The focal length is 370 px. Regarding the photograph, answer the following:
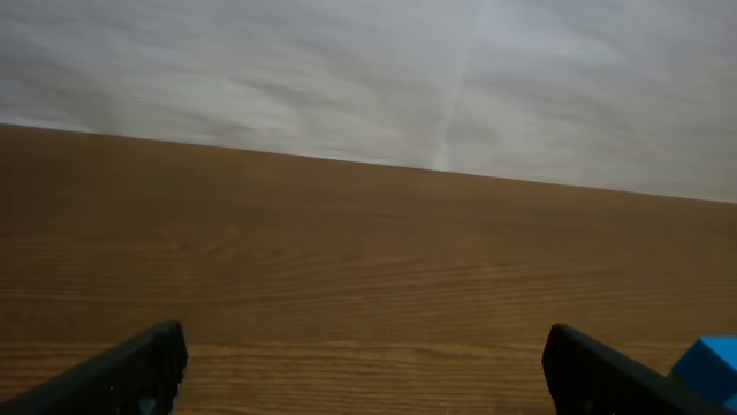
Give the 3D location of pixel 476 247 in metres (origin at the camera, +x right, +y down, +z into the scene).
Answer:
(0.149, 0.050, 0.479)

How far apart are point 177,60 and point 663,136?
2.806 ft

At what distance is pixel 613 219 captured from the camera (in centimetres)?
62.8

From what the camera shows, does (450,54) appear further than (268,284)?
Yes

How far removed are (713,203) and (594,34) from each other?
51.1cm

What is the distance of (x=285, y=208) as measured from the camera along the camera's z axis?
480mm

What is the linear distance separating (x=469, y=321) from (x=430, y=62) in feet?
1.30

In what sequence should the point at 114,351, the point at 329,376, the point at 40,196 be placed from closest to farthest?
the point at 114,351 < the point at 329,376 < the point at 40,196

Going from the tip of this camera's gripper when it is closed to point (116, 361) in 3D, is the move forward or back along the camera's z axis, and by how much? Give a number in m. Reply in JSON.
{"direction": "back", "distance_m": 0.022}

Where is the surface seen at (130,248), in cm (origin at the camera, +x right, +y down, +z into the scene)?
(-22.7, 4.0, 36.7)

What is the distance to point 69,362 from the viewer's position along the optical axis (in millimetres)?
259

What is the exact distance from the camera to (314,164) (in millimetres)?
608

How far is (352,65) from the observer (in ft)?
1.85

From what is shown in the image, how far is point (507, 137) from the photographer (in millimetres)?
659

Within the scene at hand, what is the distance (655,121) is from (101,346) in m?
0.88

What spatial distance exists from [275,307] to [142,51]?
1.397 ft

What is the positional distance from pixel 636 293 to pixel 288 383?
0.43 metres

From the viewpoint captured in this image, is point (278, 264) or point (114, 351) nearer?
point (114, 351)

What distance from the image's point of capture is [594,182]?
735 millimetres

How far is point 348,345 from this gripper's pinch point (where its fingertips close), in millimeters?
231

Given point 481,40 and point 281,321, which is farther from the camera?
point 481,40

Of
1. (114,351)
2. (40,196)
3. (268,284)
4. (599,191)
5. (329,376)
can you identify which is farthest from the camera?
(599,191)

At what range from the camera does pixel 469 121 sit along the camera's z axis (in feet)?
2.08

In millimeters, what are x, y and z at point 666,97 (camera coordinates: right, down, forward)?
(544, -197, 657)

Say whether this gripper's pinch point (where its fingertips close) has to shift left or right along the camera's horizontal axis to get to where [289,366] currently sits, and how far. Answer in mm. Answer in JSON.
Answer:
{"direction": "left", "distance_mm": 55}

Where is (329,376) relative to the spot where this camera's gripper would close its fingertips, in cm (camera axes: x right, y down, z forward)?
(-2.3, 9.3, 18.9)

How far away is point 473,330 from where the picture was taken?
0.35 m
